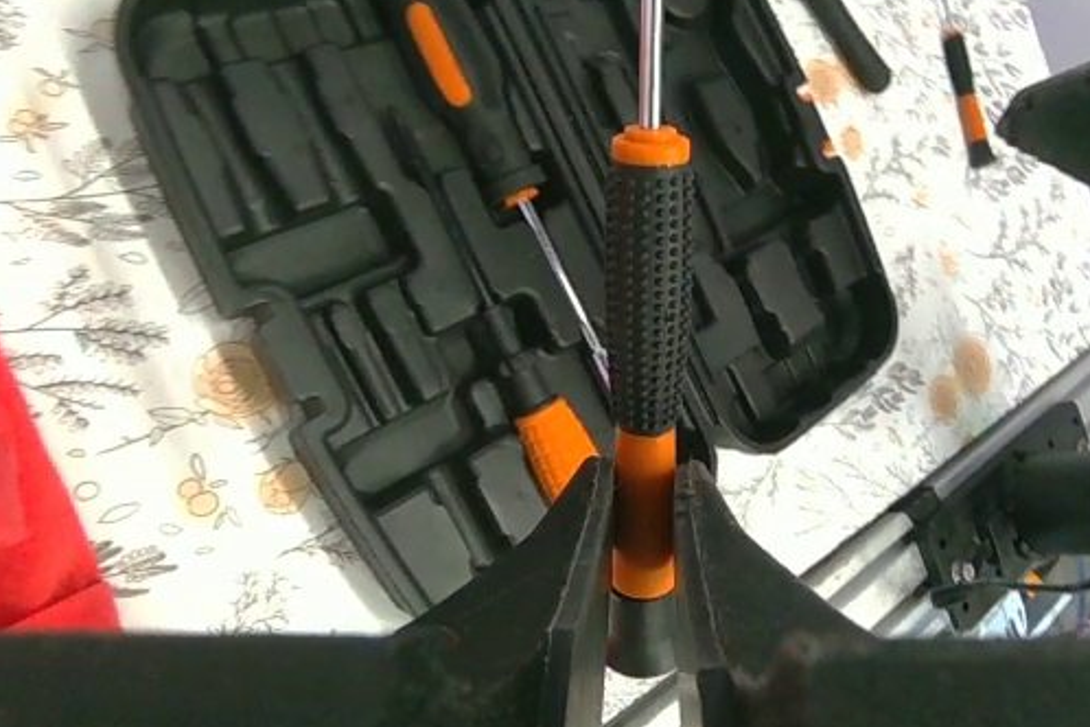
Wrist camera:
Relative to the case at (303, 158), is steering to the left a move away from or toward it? toward
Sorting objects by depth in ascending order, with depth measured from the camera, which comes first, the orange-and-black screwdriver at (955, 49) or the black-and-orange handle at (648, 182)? the black-and-orange handle
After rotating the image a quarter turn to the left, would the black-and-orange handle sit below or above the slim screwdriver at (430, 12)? above
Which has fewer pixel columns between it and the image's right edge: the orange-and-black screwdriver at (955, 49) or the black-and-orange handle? the orange-and-black screwdriver
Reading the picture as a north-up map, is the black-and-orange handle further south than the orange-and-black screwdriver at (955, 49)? yes
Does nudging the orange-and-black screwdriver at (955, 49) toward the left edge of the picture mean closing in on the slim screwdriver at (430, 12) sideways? yes
